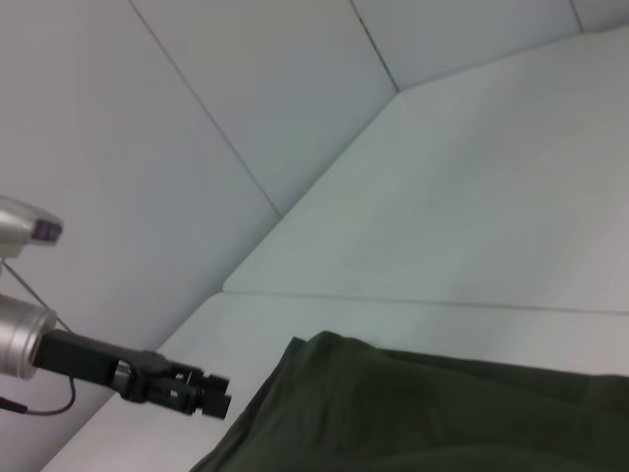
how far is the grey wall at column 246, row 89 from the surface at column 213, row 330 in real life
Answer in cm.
Around 43.6 centimeters
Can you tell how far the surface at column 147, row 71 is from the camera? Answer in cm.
Around 93.6 centimeters
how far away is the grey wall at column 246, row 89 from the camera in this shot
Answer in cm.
Around 104.3 centimeters
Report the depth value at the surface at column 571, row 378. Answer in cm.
Around 44.2 centimeters
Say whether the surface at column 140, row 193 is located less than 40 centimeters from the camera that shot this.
No
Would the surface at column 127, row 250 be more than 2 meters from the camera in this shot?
No
